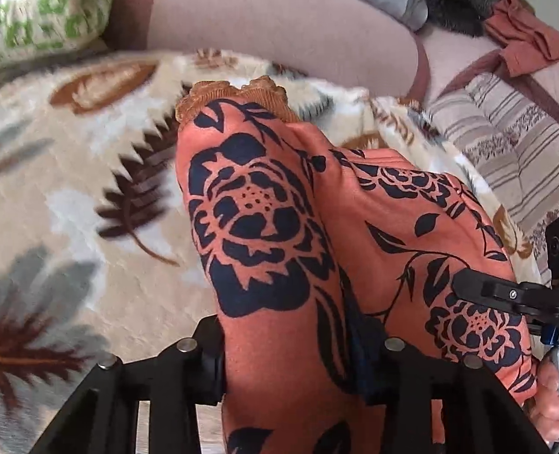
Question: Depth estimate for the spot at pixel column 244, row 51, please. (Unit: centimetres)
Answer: Approximately 42.1 cm

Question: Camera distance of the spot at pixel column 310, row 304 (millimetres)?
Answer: Approximately 83 mm

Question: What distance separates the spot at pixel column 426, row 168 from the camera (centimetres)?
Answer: Approximately 39.8 cm

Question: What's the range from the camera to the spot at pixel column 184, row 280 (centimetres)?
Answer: Approximately 17.2 cm

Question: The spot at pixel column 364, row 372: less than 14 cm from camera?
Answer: Yes

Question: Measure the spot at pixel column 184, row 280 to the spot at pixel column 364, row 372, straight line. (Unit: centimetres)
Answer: Approximately 13.6 cm

